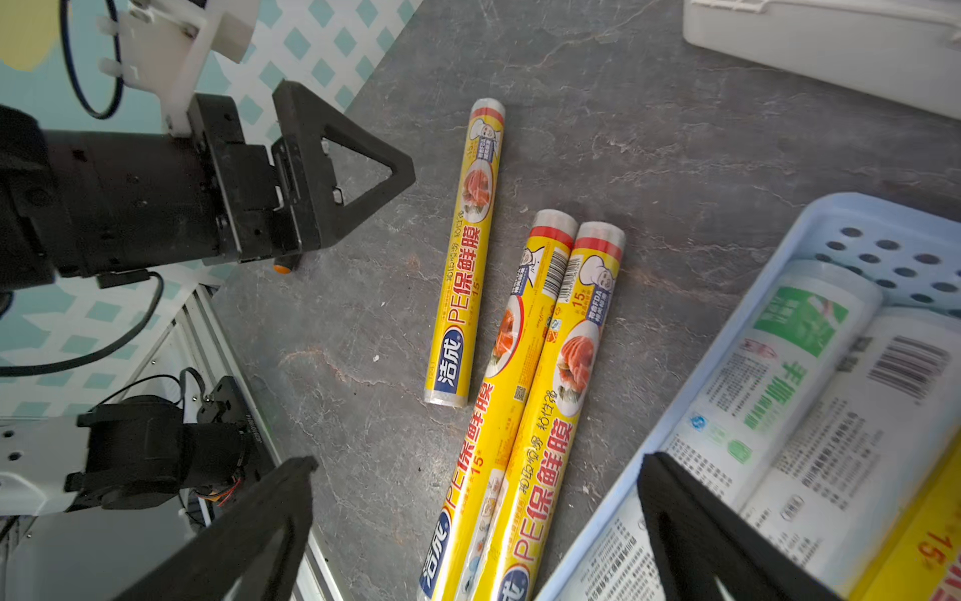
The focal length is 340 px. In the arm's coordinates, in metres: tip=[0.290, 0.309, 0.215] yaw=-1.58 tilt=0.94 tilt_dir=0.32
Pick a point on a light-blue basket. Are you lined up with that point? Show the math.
Light-blue basket: at (832, 232)
Going straight down, the gripper lands at: (578, 462)
Gap right in the image ≈ 0.163 m
Gap up in the image ≈ 0.117 m
Image right, in the arm's axes = (cos(yaw), sin(yaw)) = (cos(-1.58), sin(-1.58)) = (-0.009, -1.000)
Image up, in the arm's axes = (-sin(yaw), cos(yaw)) = (1.000, -0.009)
Move = gap right × image right + gap up × image up = 0.163 × (-0.009, -1.000) + 0.117 × (1.000, -0.009) = (0.116, -0.164) m
Goal = tip + move = (0.290, 0.309) + (0.116, -0.164) = (0.406, 0.145) m
Length of the move = √(0.116² + (-0.164)²) = 0.201 m
Lined up (within 0.02 m)? 0.201 ≥ 0.02, so no
